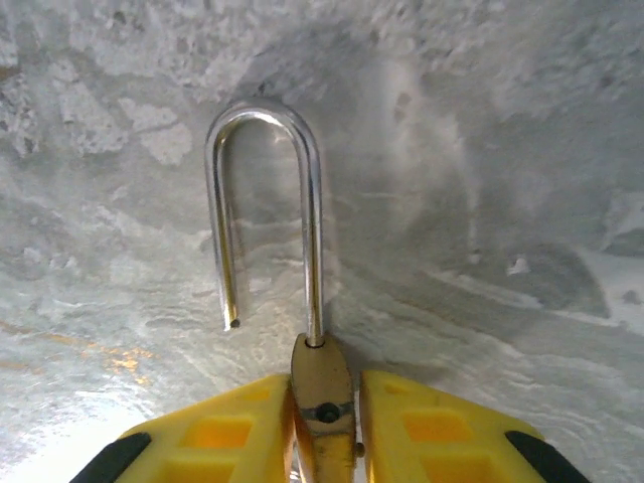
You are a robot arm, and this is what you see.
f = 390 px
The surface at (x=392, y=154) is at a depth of 2.9in.
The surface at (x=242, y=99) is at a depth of 2.8in.
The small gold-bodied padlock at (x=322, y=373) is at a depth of 3.3in.
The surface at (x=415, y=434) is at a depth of 2.9in.
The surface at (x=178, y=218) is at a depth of 3.3in.
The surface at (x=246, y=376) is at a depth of 4.0in.
